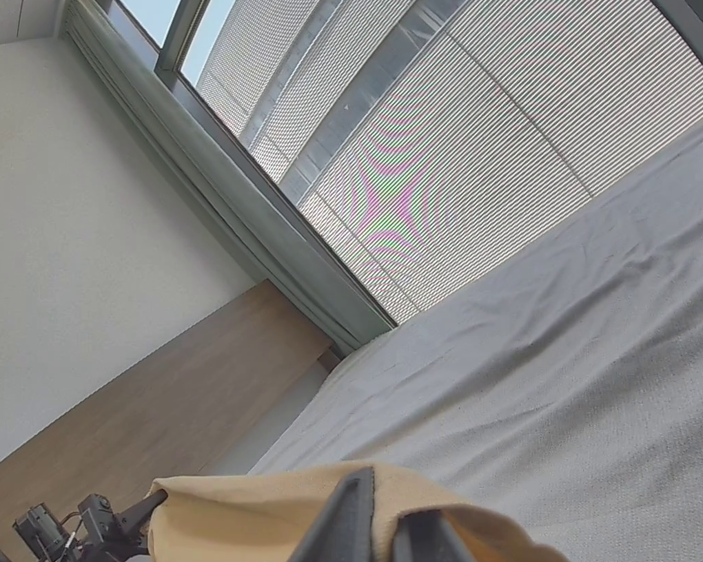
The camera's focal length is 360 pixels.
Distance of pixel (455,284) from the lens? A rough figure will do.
124 centimeters.
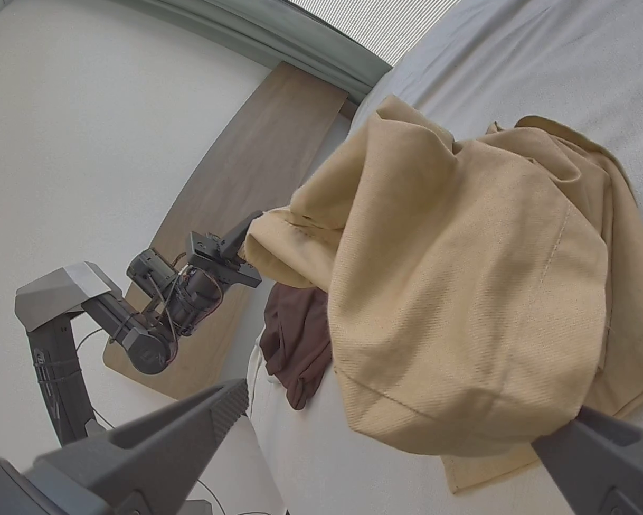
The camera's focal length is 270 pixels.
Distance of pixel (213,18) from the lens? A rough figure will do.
104 centimeters.
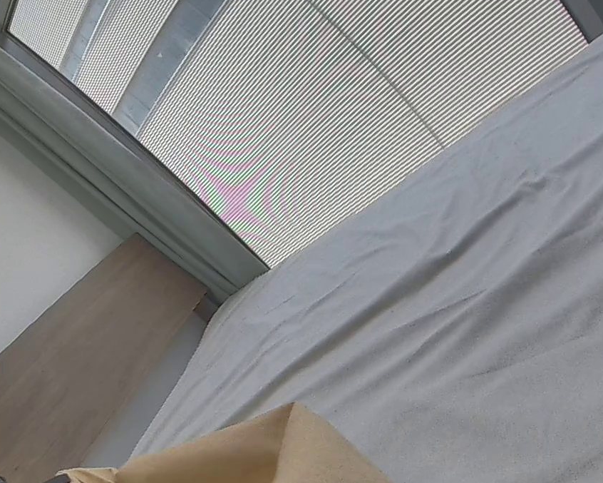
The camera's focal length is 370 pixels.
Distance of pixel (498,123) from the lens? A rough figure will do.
89 centimeters.
